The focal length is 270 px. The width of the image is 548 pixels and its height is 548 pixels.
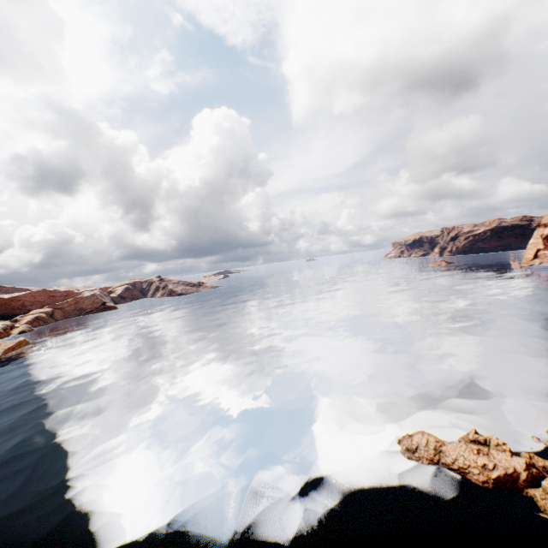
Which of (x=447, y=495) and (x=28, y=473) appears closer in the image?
(x=447, y=495)

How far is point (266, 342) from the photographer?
39656 millimetres

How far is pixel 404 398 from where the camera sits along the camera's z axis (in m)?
20.8

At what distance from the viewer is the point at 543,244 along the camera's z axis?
77.5m

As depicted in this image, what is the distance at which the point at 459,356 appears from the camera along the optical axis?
26641 mm

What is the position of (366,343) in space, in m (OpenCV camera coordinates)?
(11.23, 8.52, 33.44)

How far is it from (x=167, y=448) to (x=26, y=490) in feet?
26.6

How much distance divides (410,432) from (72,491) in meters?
20.6

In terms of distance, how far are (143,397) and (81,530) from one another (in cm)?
1410

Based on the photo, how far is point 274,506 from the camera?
1338 centimetres

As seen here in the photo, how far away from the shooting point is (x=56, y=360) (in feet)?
149

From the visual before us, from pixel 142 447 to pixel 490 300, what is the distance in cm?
5231

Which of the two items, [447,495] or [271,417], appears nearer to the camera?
[447,495]

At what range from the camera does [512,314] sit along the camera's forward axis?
3672 cm

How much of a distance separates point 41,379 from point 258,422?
34.1 meters

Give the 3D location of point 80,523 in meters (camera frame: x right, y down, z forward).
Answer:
(-9.78, 12.64, 13.88)

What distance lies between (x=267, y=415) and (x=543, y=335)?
30.2m

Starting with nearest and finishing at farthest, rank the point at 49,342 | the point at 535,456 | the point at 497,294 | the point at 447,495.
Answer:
the point at 447,495, the point at 535,456, the point at 497,294, the point at 49,342

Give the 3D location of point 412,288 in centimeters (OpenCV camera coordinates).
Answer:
(3347, 342, 6631)

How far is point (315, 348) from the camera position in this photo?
3409 cm

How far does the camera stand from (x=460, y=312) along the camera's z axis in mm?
40875

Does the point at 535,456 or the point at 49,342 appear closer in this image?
the point at 535,456

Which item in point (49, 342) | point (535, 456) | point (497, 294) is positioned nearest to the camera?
point (535, 456)
